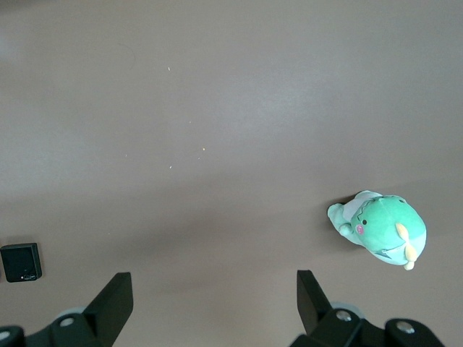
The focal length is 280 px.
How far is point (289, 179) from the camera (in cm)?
59.6
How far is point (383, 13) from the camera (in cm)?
54.6
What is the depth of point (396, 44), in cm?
55.4
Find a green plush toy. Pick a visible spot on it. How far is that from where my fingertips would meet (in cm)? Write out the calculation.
Where the fingertips would meet: pixel (214, 276), depth ~ 16.4 cm
Green plush toy: pixel (381, 223), depth ~ 42.8 cm
Forward = object depth - fingertip depth = 42.8 - 16.4 = 26.4 cm
Right of the fingertips ~ 23.9 cm
Down from the fingertips ~ 1.6 cm
Straight-line distance = sqrt(forward**2 + right**2 + down**2) = sqrt(26.4**2 + 23.9**2 + 1.6**2) = 35.6 cm
